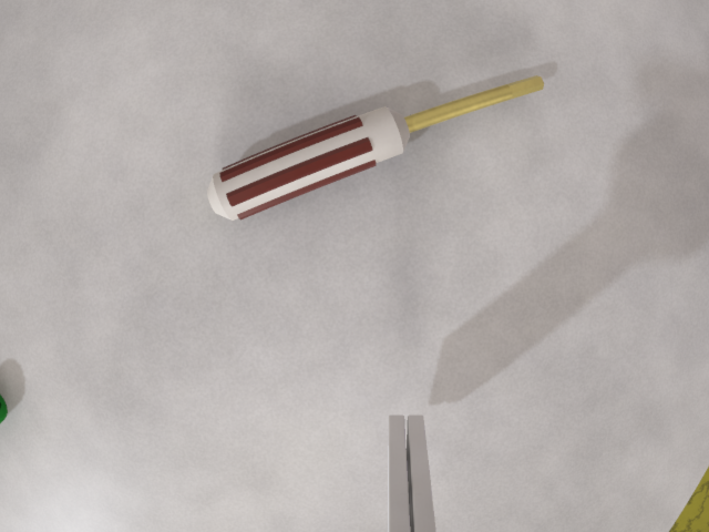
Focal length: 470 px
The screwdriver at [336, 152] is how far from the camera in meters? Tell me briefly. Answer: Roughly 0.101 m from the viewpoint.
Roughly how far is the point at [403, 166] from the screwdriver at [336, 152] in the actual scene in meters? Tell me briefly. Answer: It's about 0.021 m.
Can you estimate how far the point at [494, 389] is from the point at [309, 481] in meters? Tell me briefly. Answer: About 0.056 m apart.
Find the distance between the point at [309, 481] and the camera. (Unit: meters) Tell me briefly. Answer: It's roughly 0.118 m from the lens.
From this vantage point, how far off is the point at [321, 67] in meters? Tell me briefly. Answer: It's 0.112 m away.
